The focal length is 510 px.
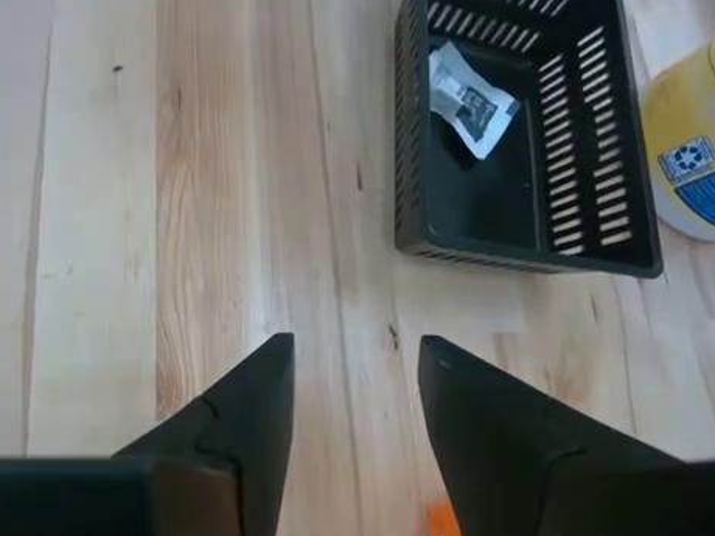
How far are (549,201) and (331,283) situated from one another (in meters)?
0.129

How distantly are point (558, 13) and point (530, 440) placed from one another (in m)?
0.271

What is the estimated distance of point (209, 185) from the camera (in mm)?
213

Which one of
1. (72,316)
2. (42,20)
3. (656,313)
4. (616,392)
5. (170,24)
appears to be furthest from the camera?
(656,313)

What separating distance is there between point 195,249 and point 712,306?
29.1cm

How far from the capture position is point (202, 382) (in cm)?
19.2

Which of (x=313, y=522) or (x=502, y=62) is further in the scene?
(x=502, y=62)

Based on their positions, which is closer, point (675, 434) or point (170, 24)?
point (170, 24)

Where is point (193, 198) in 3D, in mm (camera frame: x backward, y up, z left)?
(-209, 30, 70)

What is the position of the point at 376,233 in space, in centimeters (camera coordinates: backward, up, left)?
(-23.8, 1.6, -0.8)

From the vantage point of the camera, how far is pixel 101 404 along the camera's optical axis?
0.577 feet

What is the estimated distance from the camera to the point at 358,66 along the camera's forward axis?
0.260 m

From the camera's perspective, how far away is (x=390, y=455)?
213 millimetres

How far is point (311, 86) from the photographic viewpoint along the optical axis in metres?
0.246

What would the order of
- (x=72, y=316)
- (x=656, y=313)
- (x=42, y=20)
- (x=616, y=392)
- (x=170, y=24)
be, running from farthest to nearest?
(x=656, y=313) > (x=616, y=392) > (x=170, y=24) > (x=42, y=20) > (x=72, y=316)

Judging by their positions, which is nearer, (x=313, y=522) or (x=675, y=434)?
(x=313, y=522)

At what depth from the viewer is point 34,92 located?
0.640 ft

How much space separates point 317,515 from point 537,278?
0.157 m

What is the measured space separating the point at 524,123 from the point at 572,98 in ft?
0.088

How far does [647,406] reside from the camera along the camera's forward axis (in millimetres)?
271

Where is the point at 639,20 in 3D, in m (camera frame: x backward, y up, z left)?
(-0.358, 0.167, -0.189)

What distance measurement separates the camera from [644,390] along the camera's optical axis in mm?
273

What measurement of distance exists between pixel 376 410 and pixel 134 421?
0.320ft
